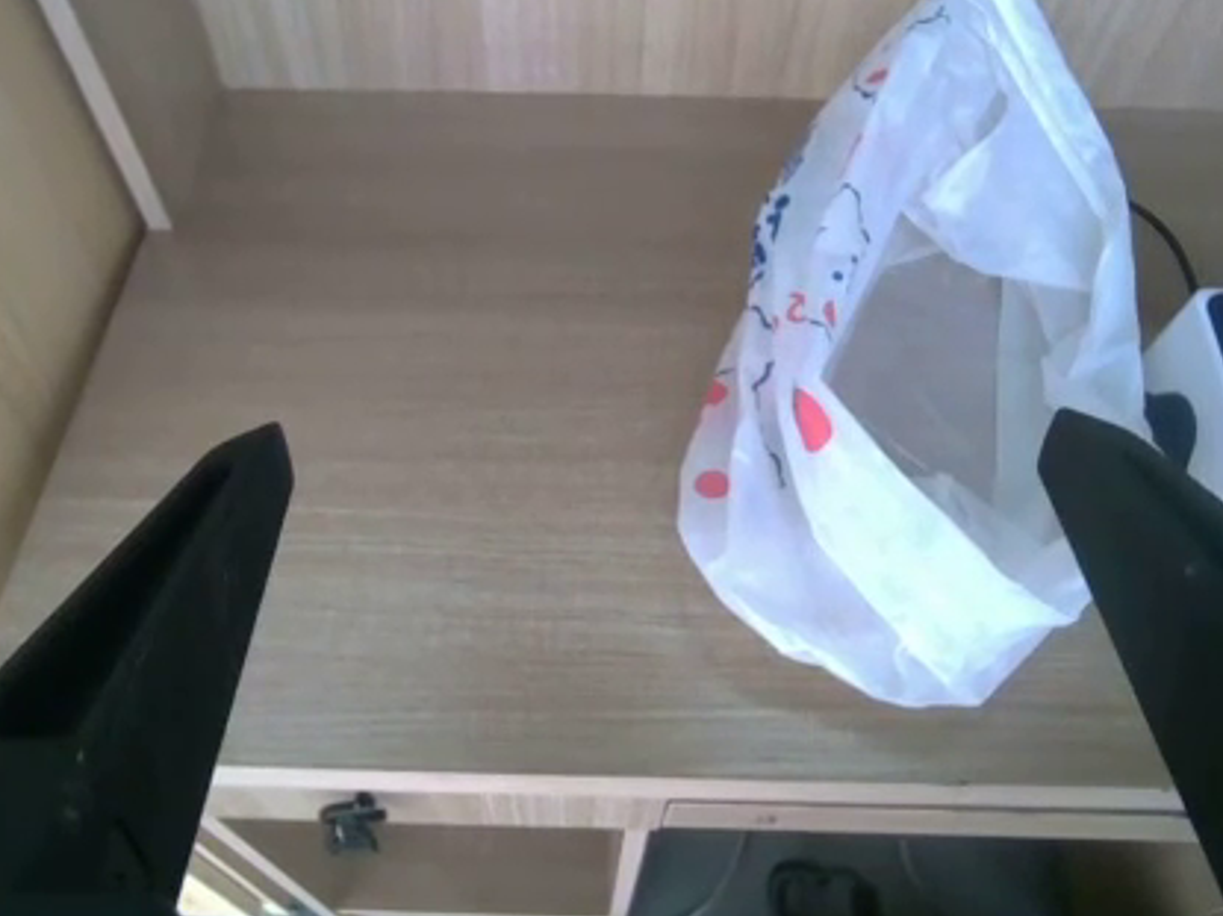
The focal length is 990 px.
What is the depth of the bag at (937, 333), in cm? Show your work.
Physical size ~ 20.2 cm
Opposite edges: (748, 277), (1141, 393)
Apparent size = sqrt((1141 - 748)**2 + (393 - 277)**2) = 410 px
Distance from the camera = focal length * physical size / apparent size = 990 * 20.2 / 410 = 48.8 cm
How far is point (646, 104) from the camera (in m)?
0.642
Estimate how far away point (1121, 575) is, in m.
0.108
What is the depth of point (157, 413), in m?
0.505
